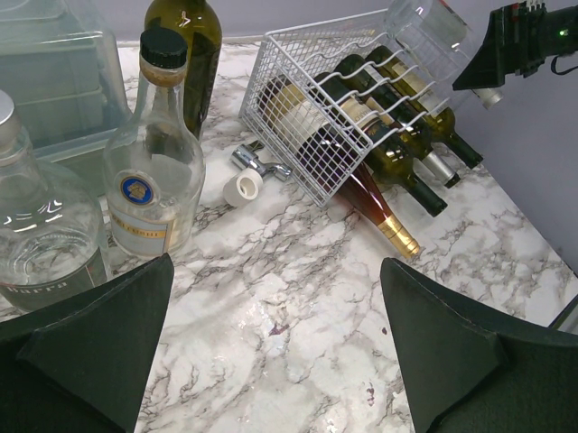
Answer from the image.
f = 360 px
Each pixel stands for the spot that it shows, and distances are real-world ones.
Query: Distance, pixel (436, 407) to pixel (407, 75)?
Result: approx. 66.5 centimetres
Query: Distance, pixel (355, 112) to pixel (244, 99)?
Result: approx. 17.2 centimetres
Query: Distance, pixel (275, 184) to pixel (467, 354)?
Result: approx. 45.9 centimetres
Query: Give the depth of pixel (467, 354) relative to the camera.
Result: approx. 7.7 centimetres
